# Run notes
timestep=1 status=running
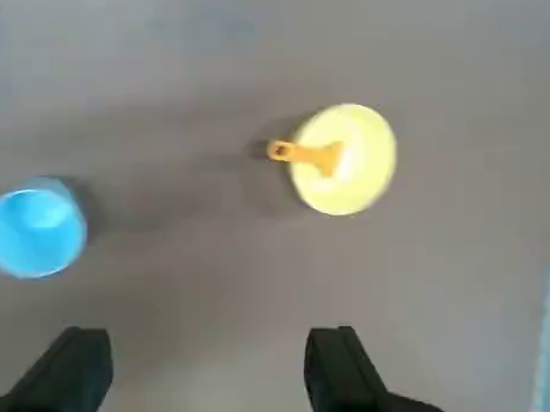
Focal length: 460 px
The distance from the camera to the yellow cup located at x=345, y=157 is 53.3 cm.
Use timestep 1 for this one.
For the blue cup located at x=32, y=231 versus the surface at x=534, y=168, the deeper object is the surface at x=534, y=168.
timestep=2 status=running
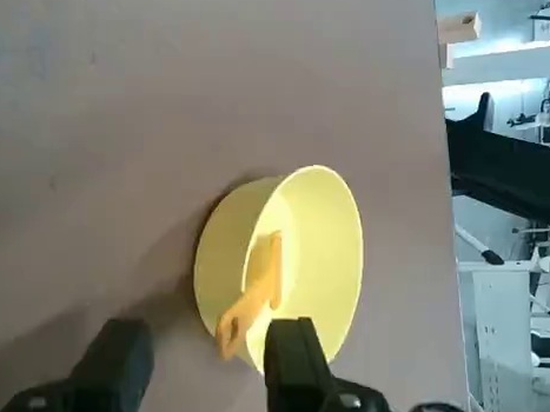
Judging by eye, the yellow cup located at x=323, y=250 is 30.1 cm from the camera.
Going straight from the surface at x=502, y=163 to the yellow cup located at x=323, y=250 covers 74.5 cm.
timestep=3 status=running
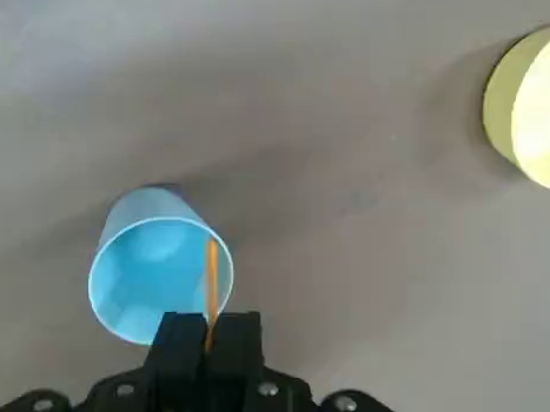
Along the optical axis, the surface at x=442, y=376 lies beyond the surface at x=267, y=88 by 14.0 cm.
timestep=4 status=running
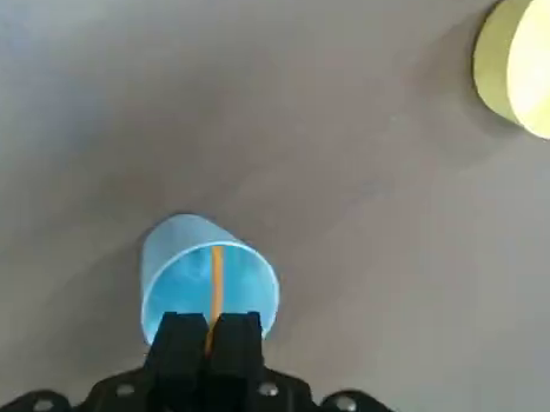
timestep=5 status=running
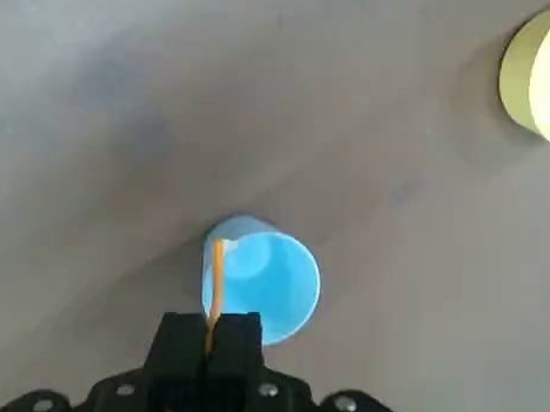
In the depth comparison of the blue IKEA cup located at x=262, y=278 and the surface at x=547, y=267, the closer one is the blue IKEA cup located at x=262, y=278.
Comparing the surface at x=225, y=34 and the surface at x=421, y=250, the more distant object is the surface at x=421, y=250.
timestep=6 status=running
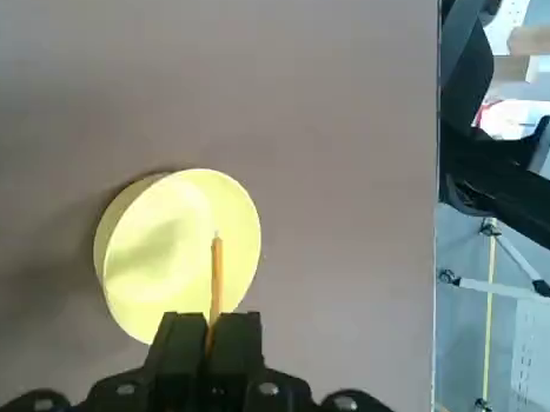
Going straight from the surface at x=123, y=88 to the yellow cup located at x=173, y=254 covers 12.4 cm.
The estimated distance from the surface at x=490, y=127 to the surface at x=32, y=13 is 215.6 cm.
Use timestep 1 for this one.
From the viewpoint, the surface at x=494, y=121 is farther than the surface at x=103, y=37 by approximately 19.7 cm.
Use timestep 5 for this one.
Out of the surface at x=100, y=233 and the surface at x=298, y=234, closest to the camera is the surface at x=100, y=233.
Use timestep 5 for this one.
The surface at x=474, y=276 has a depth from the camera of 45.8 cm.
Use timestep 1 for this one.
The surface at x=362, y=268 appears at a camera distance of 59.6 cm.
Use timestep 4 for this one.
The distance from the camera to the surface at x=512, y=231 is 43.3 cm.
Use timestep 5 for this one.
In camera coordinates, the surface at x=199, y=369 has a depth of 11.5 cm.
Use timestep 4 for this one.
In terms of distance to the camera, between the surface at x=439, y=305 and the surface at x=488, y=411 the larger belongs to the surface at x=488, y=411.
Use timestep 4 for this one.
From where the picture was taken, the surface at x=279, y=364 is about 38.4 cm away.
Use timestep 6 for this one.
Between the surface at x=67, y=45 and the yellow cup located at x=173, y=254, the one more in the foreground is the surface at x=67, y=45.
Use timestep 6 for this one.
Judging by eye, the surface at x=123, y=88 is 28.0 cm from the camera.
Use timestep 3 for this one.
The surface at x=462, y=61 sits 32.9 cm from the camera.
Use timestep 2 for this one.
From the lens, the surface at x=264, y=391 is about 29.6 cm away.
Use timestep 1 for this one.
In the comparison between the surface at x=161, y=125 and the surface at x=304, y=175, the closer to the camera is the surface at x=161, y=125.
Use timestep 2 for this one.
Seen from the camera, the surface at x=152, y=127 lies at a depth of 21.1 cm.
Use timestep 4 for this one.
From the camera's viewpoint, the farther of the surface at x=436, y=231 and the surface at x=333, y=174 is the surface at x=436, y=231.
